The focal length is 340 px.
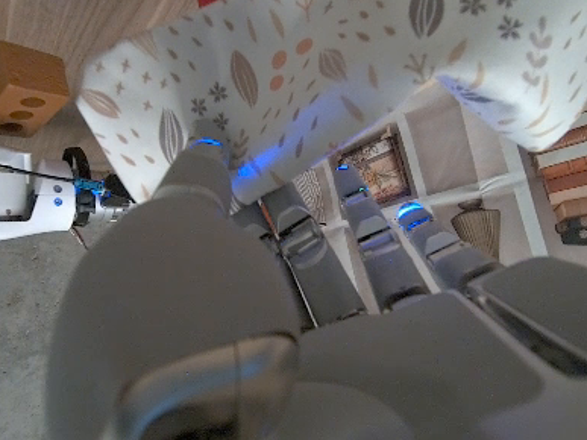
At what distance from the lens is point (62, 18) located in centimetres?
27.7

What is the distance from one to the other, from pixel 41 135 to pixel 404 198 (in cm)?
60.9

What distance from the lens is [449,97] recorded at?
58.4 cm

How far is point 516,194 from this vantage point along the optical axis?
538 millimetres

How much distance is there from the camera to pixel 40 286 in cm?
68.3

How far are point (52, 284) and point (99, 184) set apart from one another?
500 millimetres

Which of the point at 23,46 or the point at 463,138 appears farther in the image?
the point at 463,138

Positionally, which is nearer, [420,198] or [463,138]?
[463,138]

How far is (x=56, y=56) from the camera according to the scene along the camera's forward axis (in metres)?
0.32

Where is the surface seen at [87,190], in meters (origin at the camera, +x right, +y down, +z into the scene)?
(-0.226, -0.030, 0.349)

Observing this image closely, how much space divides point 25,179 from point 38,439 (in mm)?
595

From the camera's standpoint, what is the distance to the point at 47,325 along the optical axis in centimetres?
67.6

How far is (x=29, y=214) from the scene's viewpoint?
0.32m

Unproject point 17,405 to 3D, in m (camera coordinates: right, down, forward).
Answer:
(-0.549, 0.339, 0.609)

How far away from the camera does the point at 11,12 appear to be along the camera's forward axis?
255 millimetres

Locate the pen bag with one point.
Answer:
[384,34]

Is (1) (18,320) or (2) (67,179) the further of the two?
(1) (18,320)

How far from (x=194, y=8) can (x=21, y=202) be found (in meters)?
0.24
